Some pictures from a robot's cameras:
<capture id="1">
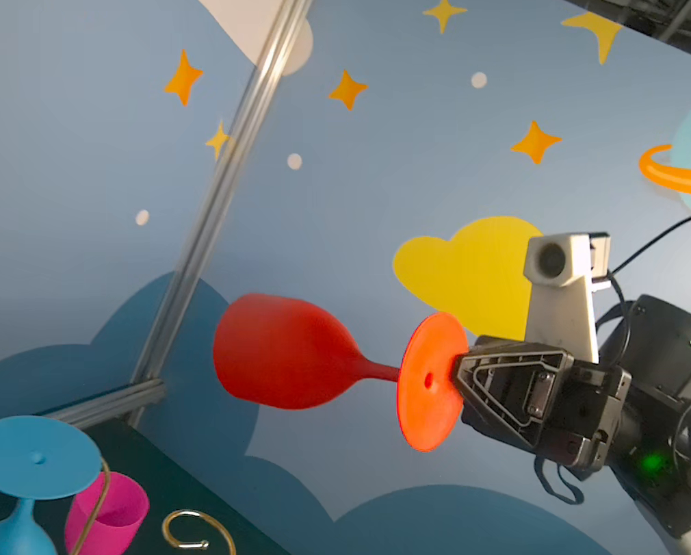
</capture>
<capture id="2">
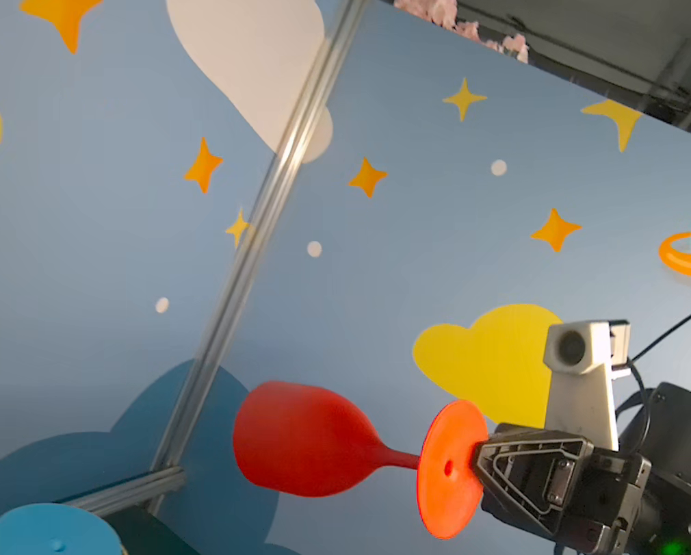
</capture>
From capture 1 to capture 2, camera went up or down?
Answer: Up
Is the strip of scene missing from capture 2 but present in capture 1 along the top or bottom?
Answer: Bottom
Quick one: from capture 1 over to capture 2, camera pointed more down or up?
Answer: Up
